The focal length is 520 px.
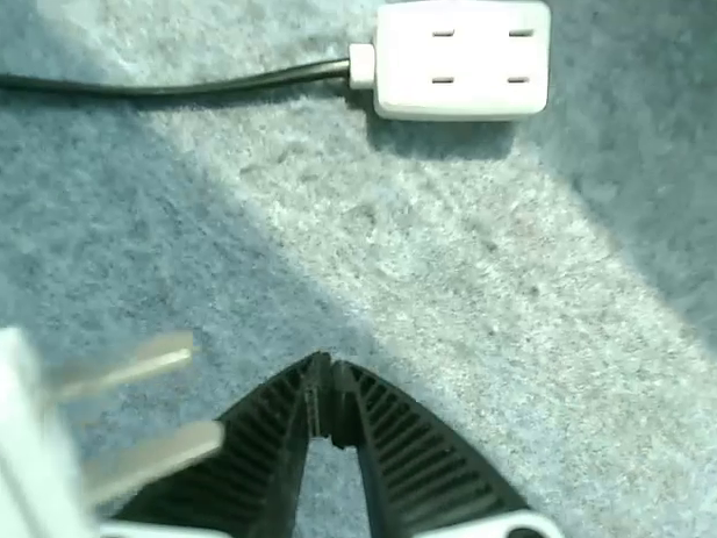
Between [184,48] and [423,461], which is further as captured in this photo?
[184,48]

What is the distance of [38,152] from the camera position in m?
0.159

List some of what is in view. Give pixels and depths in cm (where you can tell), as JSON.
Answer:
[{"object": "prongs", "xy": [129, 365]}, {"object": "outlet socket", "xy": [463, 61], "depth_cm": 14.8}]

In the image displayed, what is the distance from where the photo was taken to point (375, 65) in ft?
0.502

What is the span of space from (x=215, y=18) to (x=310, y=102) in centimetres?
3.6

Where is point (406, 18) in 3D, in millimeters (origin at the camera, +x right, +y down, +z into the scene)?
(13, -70, 147)

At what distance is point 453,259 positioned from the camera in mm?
177

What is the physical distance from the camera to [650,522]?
20.4cm

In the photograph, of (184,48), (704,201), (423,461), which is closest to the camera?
(423,461)

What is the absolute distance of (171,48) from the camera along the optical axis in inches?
6.22

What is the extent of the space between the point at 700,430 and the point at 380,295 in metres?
0.139

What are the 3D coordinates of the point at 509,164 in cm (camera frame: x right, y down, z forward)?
(5.1, -3.5, 17.5)

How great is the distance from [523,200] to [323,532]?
138 mm

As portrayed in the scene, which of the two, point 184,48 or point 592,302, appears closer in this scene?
point 184,48

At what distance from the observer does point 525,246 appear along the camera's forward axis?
18.0 centimetres

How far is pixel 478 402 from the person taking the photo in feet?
0.615

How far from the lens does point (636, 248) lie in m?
0.185

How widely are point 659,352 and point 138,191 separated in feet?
0.623
